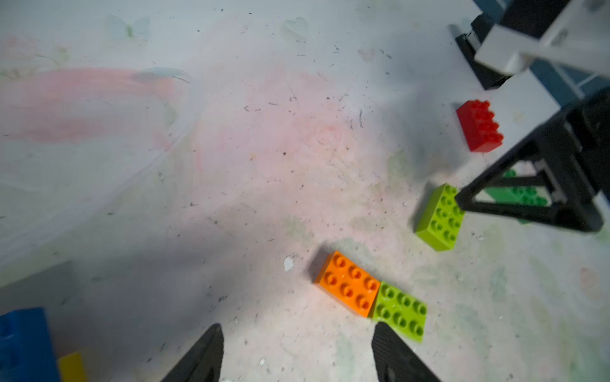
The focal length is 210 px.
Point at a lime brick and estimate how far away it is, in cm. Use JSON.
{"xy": [439, 224], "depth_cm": 21.4}
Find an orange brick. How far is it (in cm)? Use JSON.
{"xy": [344, 280], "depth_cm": 17.9}
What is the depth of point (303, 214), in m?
0.21
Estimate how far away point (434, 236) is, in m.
0.21
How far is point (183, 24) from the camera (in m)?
0.25
